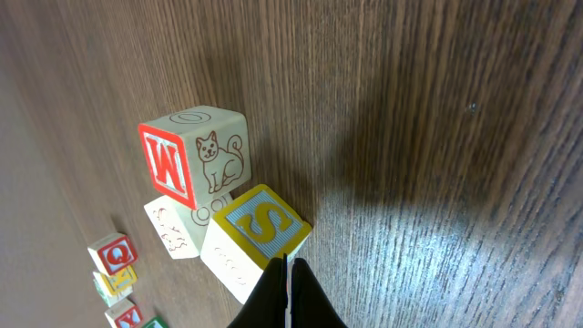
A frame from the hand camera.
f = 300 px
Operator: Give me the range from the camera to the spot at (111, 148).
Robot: 22.5 cm
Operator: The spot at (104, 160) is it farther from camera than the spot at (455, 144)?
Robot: Yes
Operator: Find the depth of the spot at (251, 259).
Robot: 10.0 cm
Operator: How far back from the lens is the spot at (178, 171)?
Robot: 10.6 cm
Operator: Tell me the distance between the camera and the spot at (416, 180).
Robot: 8.5 cm
